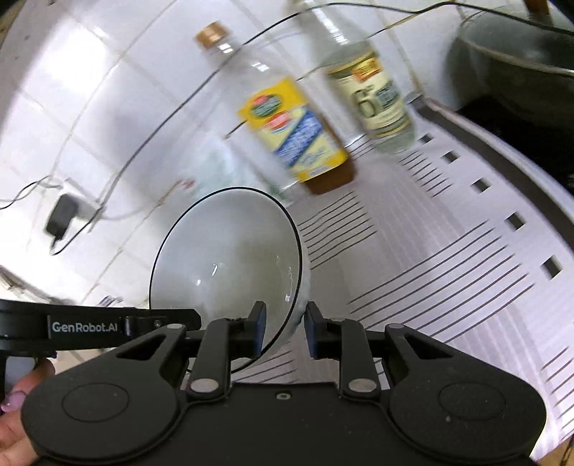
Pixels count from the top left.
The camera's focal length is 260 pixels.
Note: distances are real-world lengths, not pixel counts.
point-to-point distance the spot at (263, 284)–the spot at (230, 101): 28 cm.
point-to-point distance the spot at (76, 246)–the spot at (460, 152): 68 cm.
point-to-point distance the spot at (102, 137)–the spot at (257, 223): 34 cm.
camera depth of the spot at (263, 284): 17 cm.
the spot at (102, 137) camera range: 31 cm.
range to the spot at (257, 223): 17 cm.
the spot at (230, 101) range from camera: 33 cm.
more distant of the spot at (76, 246) / the spot at (460, 152): The spot at (76, 246).
